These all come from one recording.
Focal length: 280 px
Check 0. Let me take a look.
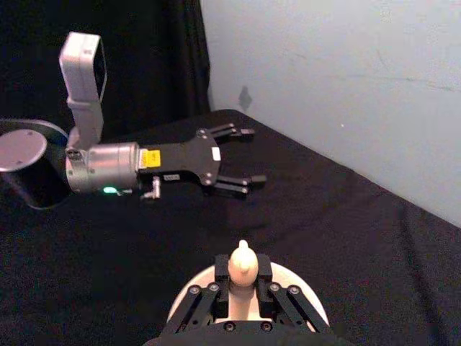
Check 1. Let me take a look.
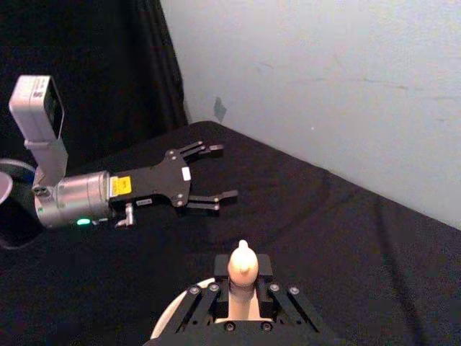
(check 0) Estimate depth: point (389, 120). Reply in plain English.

Approximately 43.5 cm.

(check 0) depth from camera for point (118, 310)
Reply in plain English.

Roughly 32.1 cm from the viewpoint.

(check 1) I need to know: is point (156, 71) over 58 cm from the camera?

Yep

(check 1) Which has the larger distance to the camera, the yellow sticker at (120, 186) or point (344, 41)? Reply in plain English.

Point (344, 41).

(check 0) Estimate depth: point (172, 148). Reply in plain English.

34.5 cm or so.

